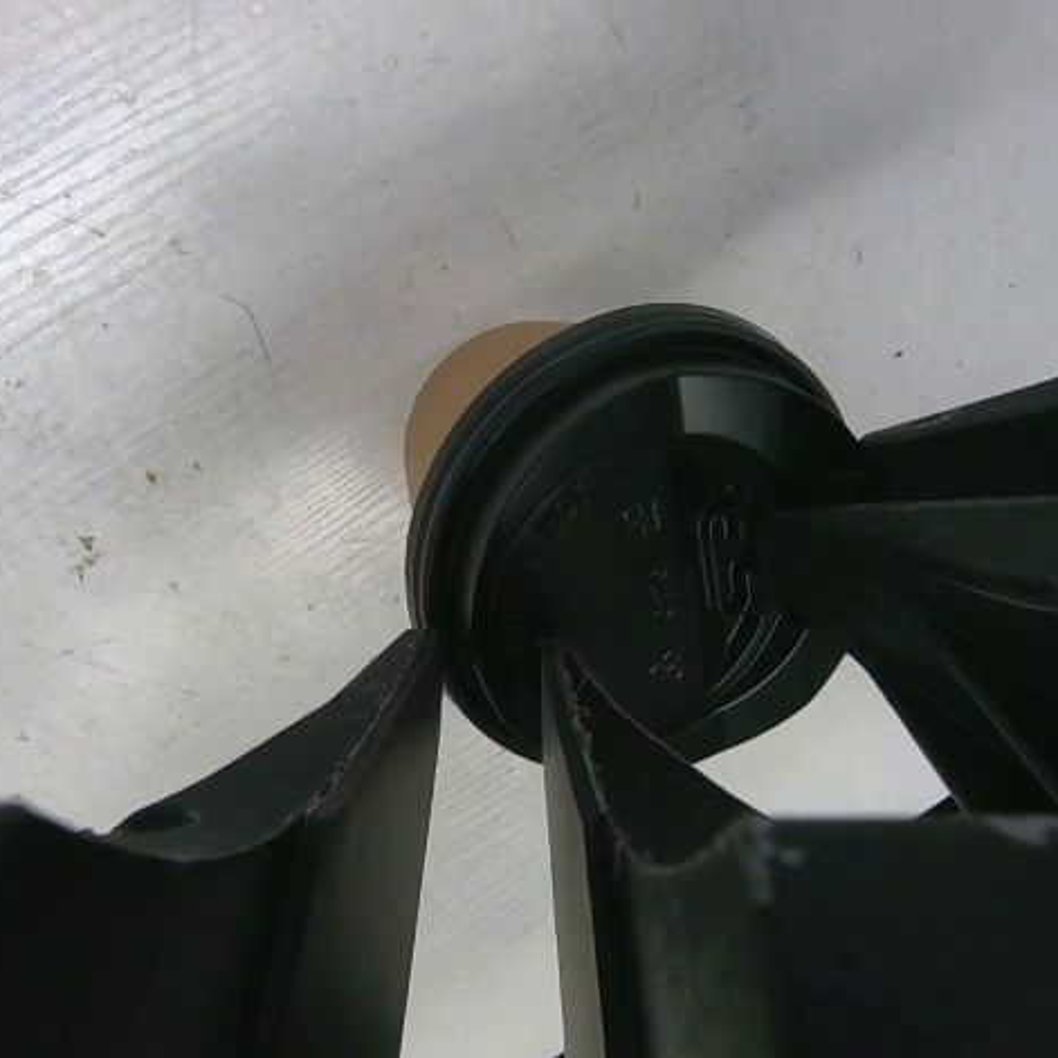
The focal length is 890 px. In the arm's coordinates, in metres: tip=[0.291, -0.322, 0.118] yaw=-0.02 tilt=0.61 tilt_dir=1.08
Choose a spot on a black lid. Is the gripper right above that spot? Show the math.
Black lid: pixel (596, 495)
Going straight down, the gripper lands at: (489, 650)
Offset right in the picture: about 0.016 m
Offset up in the picture: about 0.027 m
Picture right, in the arm's axes = (cos(yaw), sin(yaw)) = (cos(-0.02), sin(-0.02)) = (1.000, -0.020)
Picture up, in the arm's axes = (-sin(yaw), cos(yaw)) = (0.020, 1.000)
Move = offset right * picture right + offset up * picture up = 0.016 * (1.000, -0.020) + 0.027 * (0.020, 1.000) = (0.017, 0.027) m
Goal = tip + move = (0.291, -0.322) + (0.017, 0.027) = (0.308, -0.295) m
Length of the move = sqrt(0.017^2 + 0.027^2) = 0.032 m
Lined up (within 0.02 m)? 0.032 >= 0.02, so no
